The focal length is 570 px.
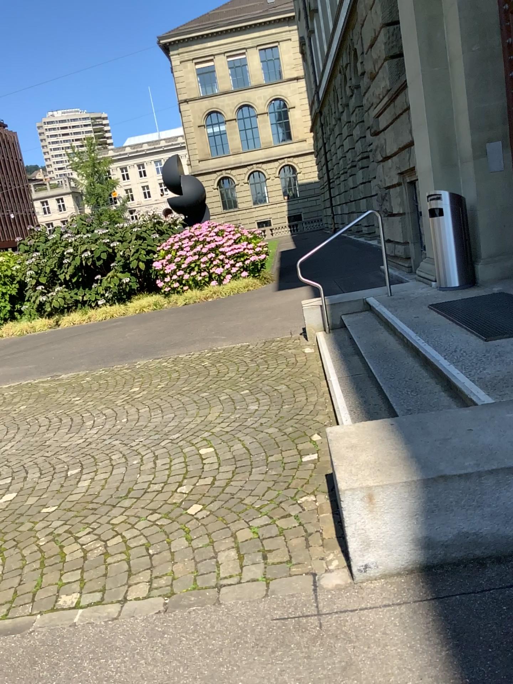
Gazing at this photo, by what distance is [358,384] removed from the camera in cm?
428

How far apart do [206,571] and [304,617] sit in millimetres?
568

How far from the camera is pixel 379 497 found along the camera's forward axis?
223 cm

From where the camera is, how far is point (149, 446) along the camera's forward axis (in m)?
4.25

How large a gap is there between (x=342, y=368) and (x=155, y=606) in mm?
2857

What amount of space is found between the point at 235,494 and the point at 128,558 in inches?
27.7

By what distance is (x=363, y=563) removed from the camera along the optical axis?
7.45ft

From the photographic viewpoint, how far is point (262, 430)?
4121 millimetres

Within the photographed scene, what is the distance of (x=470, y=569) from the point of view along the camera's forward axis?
7.24 feet

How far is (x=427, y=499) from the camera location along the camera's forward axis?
7.31 ft

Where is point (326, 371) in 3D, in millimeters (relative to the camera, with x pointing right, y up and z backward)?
(619, -323, -4953)

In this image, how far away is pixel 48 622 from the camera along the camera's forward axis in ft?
7.85

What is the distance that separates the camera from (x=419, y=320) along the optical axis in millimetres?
4793

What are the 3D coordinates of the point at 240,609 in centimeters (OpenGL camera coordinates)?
(-6, -108, -224)

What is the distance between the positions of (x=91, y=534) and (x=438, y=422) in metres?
1.89

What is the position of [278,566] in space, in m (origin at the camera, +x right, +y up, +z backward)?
(0.10, -1.01, -2.47)

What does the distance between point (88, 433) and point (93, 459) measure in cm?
66

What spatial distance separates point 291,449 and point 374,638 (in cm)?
176
